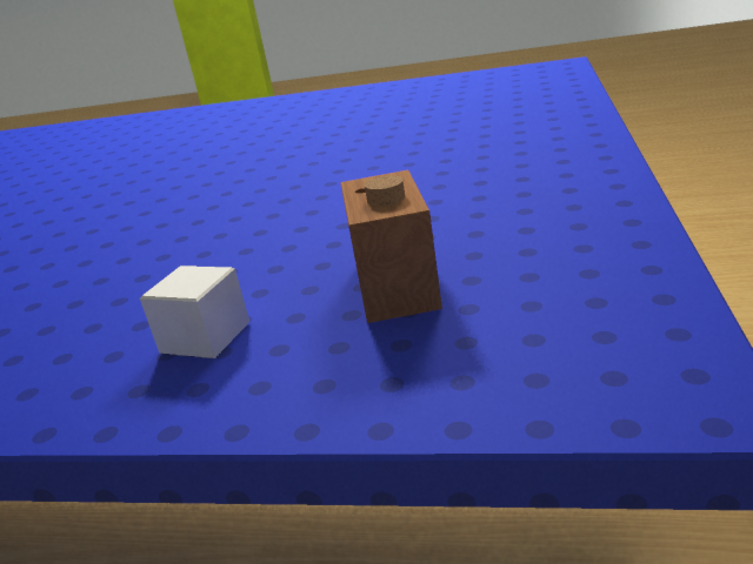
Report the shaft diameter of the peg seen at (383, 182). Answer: 2.2 centimeters
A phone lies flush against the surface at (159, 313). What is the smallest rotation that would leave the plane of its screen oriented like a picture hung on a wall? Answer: 0 degrees
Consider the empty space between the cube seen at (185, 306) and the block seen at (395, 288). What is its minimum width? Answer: 6.9 centimeters
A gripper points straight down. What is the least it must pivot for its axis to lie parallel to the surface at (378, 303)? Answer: 0 degrees
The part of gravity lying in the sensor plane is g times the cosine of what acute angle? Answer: 27 degrees
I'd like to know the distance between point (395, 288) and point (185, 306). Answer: 11.4 centimeters
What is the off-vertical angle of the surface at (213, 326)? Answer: 0 degrees
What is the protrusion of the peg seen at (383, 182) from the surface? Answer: 1.0 centimeters
